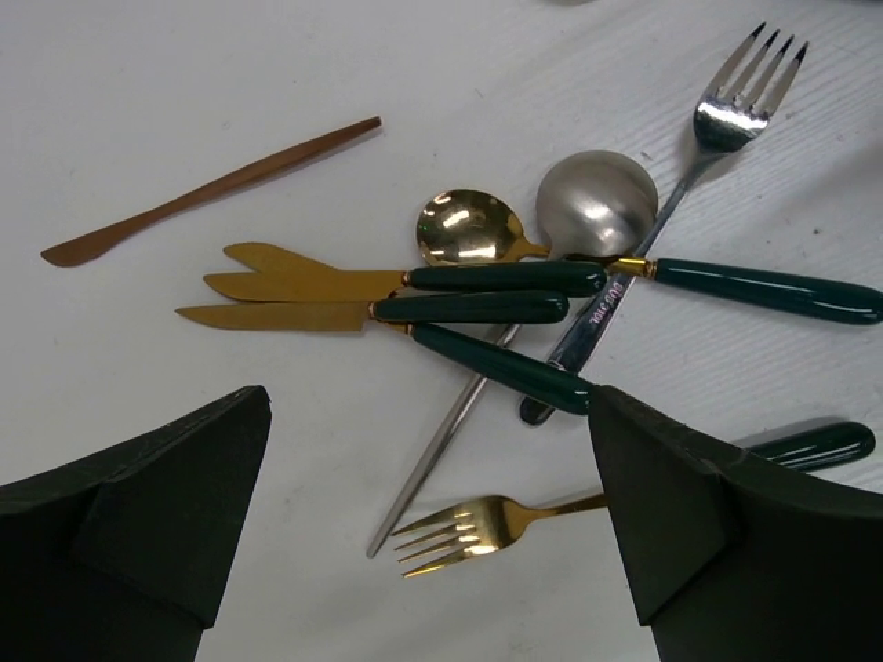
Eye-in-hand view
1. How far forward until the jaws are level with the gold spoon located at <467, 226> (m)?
Approximately 0.096 meters
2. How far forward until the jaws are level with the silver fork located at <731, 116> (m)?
Approximately 0.115 meters
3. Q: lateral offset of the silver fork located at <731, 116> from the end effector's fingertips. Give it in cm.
11.7 centimeters to the right
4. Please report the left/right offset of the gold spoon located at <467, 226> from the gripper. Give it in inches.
0.6 inches to the right
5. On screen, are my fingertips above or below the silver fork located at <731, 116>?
Below
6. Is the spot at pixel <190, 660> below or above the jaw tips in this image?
Below
